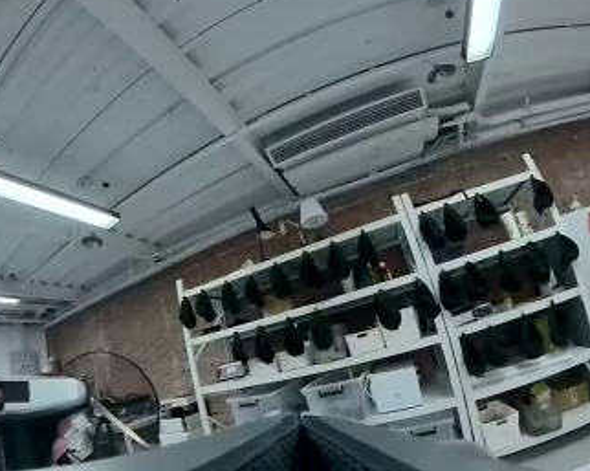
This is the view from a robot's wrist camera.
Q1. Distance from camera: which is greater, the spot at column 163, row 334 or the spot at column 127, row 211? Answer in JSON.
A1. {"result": "spot at column 163, row 334"}

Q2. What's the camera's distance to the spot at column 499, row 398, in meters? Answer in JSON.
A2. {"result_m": 1.68}

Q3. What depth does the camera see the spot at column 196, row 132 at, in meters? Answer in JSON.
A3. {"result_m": 2.34}

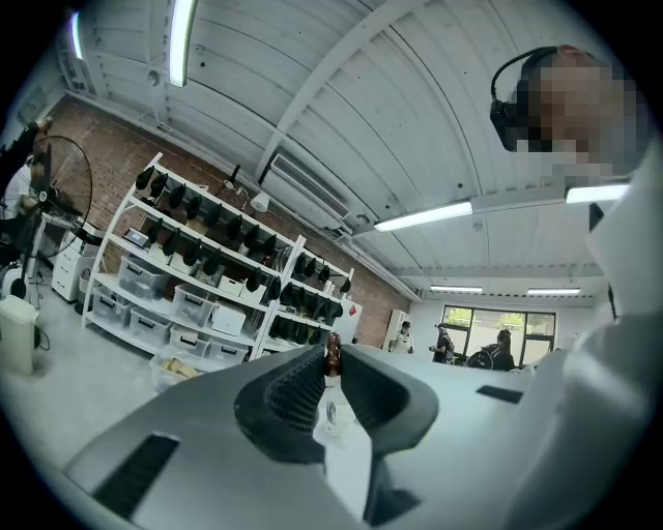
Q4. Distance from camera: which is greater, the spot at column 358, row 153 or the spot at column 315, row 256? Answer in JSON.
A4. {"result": "spot at column 315, row 256"}

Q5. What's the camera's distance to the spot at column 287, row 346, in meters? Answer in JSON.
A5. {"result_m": 2.09}

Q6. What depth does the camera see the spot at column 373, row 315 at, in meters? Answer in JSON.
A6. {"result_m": 4.34}

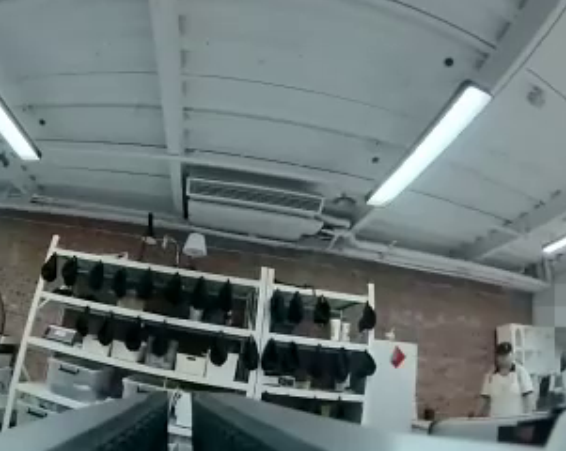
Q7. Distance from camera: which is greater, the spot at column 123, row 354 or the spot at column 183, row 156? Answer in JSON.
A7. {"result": "spot at column 183, row 156"}

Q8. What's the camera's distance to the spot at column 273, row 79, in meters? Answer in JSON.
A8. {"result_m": 2.07}

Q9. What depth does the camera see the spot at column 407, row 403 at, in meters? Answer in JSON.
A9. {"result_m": 2.72}

